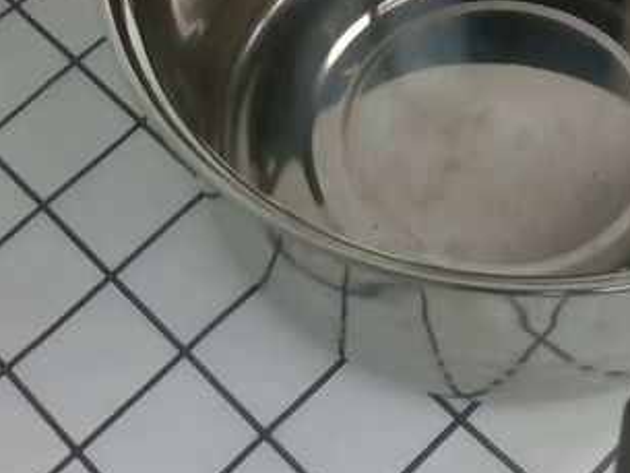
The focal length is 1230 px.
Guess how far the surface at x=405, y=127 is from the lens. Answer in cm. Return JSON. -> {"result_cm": 45.4}
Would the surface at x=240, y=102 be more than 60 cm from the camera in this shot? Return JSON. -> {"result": false}
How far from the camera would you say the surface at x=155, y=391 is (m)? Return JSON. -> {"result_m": 0.425}
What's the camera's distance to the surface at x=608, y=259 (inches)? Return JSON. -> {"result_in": 16.7}
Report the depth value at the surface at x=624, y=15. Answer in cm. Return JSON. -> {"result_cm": 46.1}
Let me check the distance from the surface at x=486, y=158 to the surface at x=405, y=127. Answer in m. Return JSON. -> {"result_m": 0.031}
